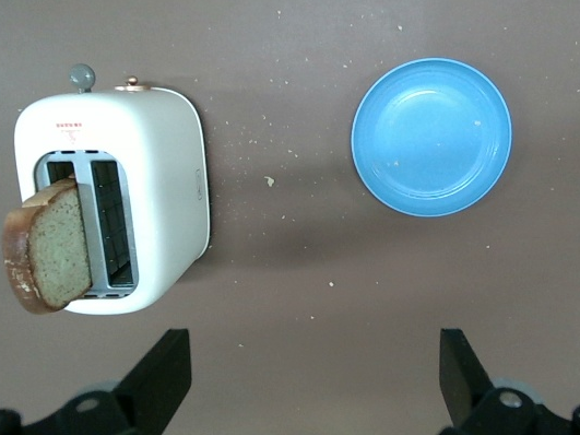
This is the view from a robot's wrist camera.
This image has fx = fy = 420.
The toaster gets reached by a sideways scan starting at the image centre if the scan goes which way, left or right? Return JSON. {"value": "left"}
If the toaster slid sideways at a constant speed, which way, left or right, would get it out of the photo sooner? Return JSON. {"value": "left"}
